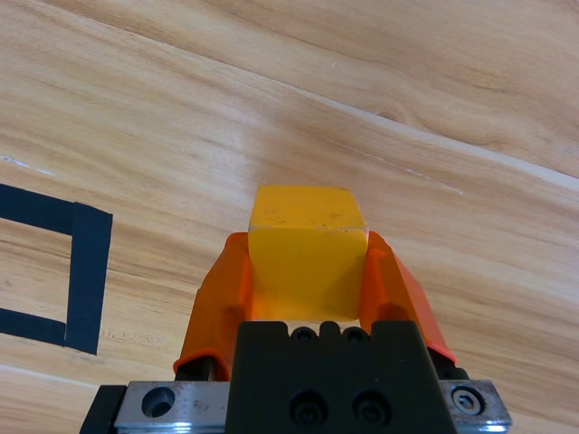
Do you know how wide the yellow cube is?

Measured across, the yellow cube comes to 0.040 metres.

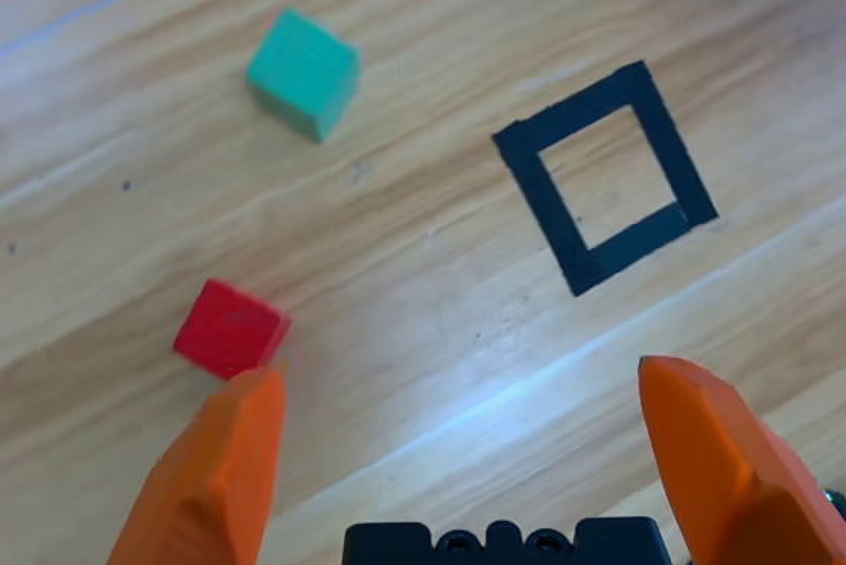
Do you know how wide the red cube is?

Measured across, the red cube comes to 0.043 metres.

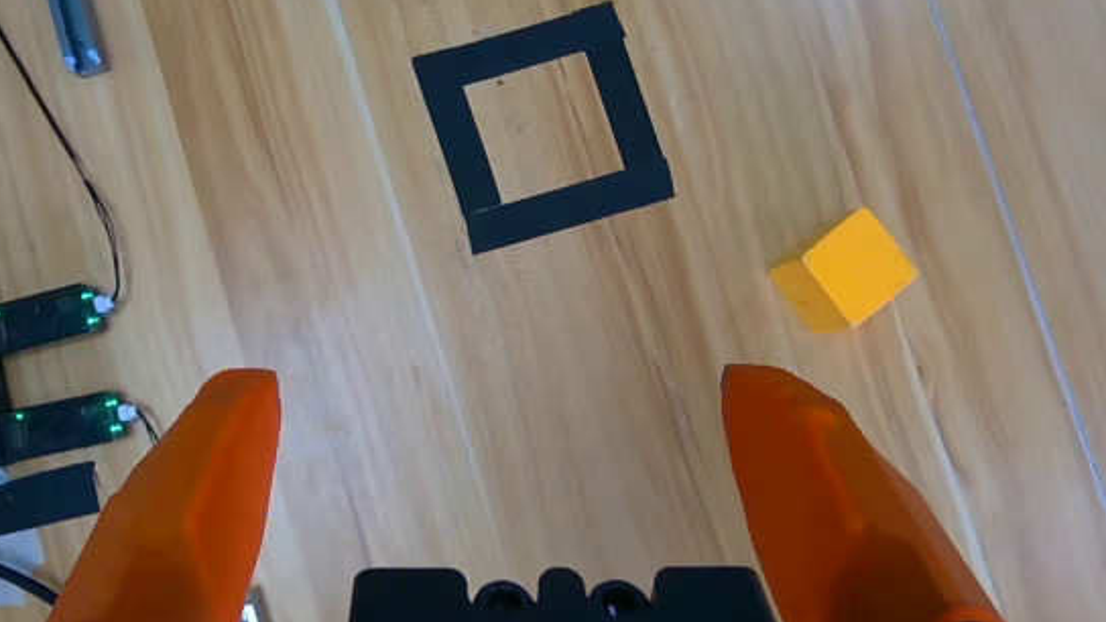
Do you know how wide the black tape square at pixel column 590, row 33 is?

Measured across, the black tape square at pixel column 590, row 33 comes to 0.101 metres.

